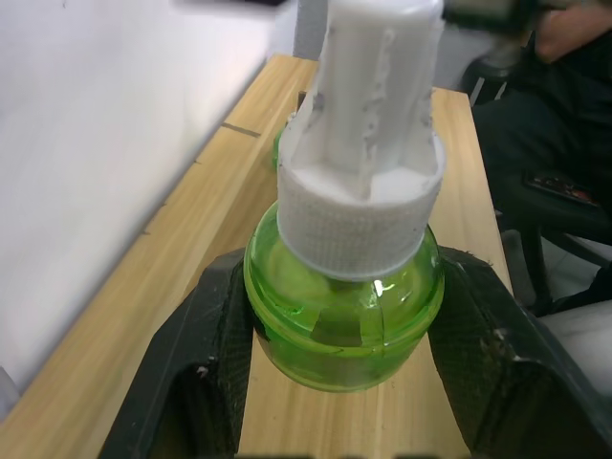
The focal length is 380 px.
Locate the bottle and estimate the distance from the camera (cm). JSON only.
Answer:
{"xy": [346, 316], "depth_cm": 6.6}

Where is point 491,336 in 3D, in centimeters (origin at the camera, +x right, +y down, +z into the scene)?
(3.1, 1.8, 6.2)

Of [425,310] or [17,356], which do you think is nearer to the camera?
[425,310]

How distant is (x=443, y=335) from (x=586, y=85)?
1.029 meters

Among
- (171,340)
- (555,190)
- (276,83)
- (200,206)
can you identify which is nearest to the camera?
(171,340)

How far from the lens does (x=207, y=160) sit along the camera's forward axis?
0.370m

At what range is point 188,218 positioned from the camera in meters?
0.313

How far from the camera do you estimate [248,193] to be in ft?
1.129

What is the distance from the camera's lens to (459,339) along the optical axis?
2.81 inches

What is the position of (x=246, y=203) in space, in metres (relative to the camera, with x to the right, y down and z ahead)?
(-0.051, -0.021, 0.334)

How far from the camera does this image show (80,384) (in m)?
0.216

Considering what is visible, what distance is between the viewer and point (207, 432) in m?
0.063

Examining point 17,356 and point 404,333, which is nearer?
point 404,333

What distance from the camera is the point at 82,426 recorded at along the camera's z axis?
0.202 meters

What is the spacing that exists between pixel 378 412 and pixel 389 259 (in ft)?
0.639

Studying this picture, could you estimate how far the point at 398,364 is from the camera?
0.259 feet

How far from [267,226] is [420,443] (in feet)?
0.662

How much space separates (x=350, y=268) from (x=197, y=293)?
0.094 ft
